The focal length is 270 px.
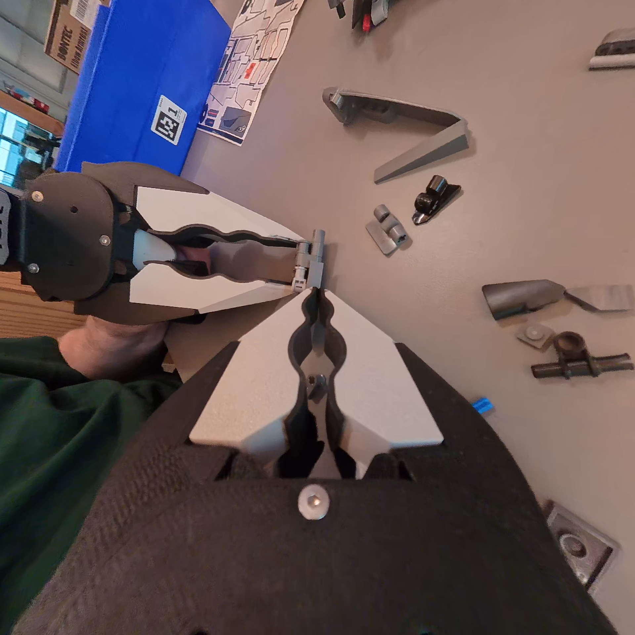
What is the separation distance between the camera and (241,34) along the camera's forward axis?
0.303 m

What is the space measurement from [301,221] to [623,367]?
0.173 metres

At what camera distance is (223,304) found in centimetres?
16.4

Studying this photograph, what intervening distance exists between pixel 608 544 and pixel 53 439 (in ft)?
0.962

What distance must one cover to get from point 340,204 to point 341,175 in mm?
21

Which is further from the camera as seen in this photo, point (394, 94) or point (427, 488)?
point (394, 94)

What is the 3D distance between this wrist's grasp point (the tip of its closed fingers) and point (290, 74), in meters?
0.210

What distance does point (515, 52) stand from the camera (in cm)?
11.9

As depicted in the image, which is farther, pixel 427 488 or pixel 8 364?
pixel 8 364

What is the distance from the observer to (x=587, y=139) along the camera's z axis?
98 mm

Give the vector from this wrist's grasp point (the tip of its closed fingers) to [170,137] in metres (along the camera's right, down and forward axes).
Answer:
(-0.183, -0.208, 0.177)

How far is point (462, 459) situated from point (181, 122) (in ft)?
1.425

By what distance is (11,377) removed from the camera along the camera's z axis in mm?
216

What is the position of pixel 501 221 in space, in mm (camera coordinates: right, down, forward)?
(77, -40, 112)

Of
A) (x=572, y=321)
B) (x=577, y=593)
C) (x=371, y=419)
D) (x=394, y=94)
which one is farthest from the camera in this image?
(x=394, y=94)

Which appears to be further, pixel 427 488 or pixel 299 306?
pixel 299 306

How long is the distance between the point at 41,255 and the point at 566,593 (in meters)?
0.239

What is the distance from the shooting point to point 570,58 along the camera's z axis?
0.346 feet

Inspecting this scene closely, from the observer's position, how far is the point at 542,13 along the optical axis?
11.4 cm

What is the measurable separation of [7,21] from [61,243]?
7092 mm

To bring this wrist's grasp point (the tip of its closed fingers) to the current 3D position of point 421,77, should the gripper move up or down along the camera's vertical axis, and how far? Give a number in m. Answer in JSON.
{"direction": "up", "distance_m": 0.117}

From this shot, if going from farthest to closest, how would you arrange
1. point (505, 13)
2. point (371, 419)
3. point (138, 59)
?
point (138, 59), point (505, 13), point (371, 419)

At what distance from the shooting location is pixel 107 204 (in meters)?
0.152

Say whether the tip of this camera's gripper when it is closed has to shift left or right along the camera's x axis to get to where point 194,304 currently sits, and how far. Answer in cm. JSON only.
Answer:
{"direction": "left", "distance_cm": 7.5}

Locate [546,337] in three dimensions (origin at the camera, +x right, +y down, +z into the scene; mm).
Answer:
(81, 7, 95)

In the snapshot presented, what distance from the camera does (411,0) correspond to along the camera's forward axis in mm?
159

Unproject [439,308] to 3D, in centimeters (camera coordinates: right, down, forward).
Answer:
(5.6, -0.4, 12.2)
